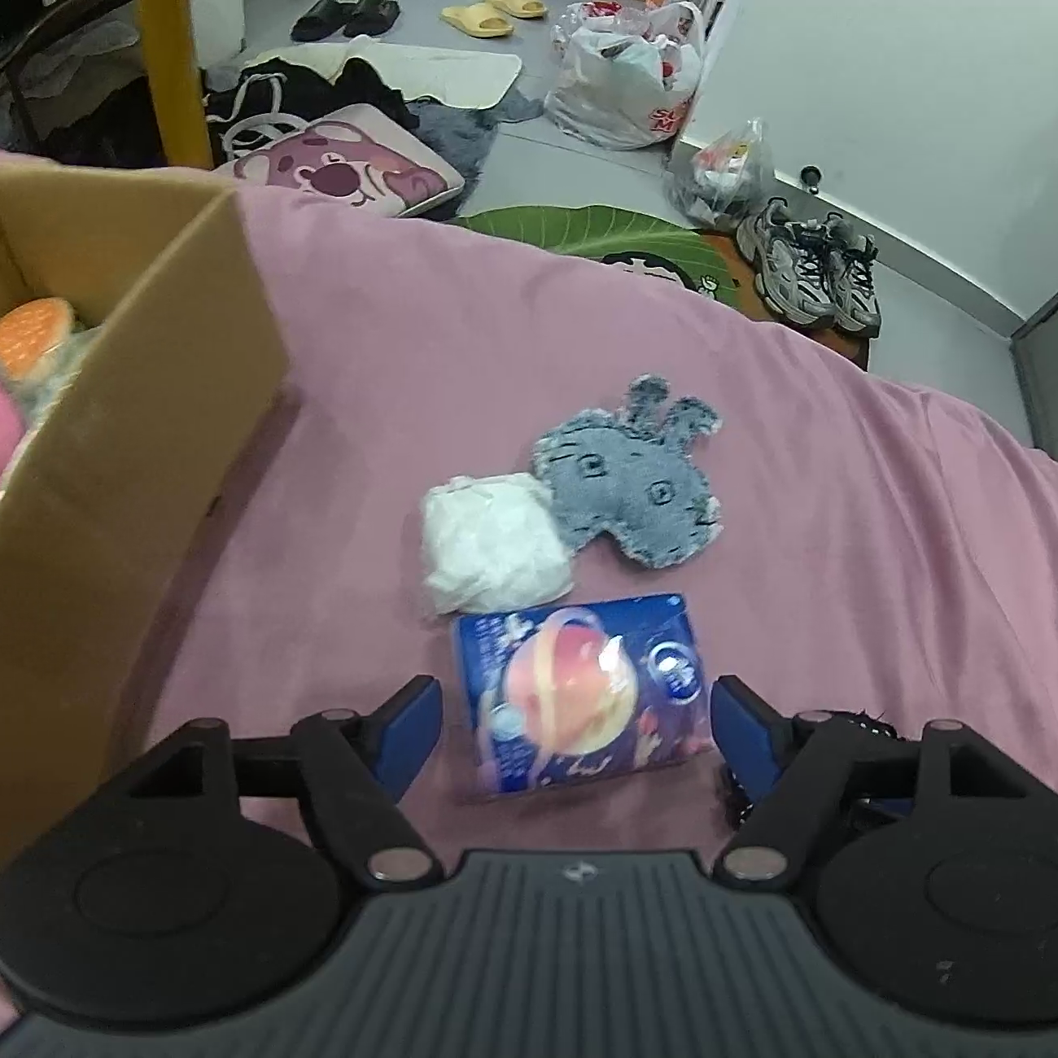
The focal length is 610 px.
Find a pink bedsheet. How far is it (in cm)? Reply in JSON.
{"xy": [869, 505], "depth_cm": 22.7}
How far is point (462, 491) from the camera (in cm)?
17.4
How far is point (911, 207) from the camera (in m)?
0.951
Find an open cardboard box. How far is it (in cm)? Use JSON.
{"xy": [137, 407], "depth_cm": 11.2}
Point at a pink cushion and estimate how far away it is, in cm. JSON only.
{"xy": [340, 168], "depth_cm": 71.0}
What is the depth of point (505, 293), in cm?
22.8
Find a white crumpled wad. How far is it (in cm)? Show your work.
Location: (493, 541)
Opposite edges: (422, 547), (562, 539)
Span in the image = √((562 - 422)² + (547 - 539)²) = 140 px
Real span ≈ 4.0 cm
Distance from the camera = focal length × real span / span in the image = 610 × 4.0 / 140 = 17.4 cm
